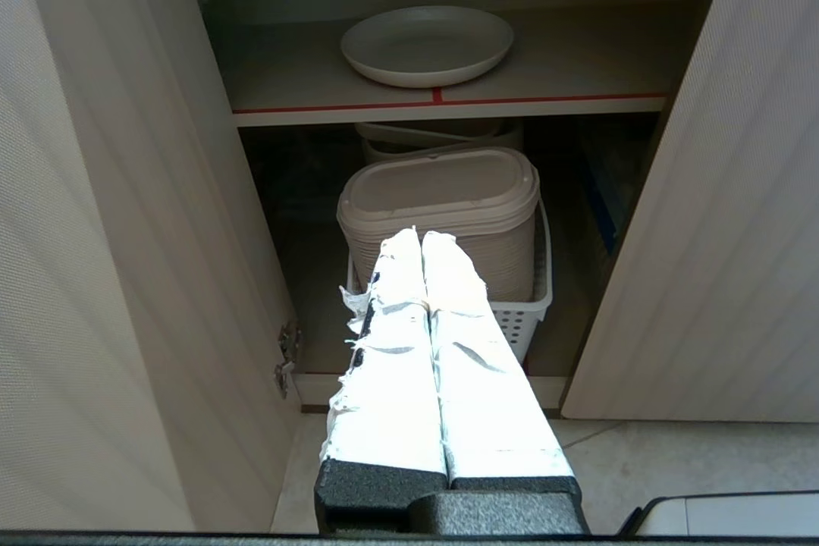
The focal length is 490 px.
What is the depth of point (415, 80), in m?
0.52
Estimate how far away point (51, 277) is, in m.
0.29
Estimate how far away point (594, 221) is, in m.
0.77
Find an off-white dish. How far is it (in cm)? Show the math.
Location: (426, 43)
Endpoints: (340, 49), (511, 44)
Apparent size = sqrt((511 - 340)^2 + (49 - 44)^2) = 171 px
Physical size: about 19.5 cm
Depth = focal length * physical size / apparent size = 490 * 19.5 / 171 = 55.9 cm
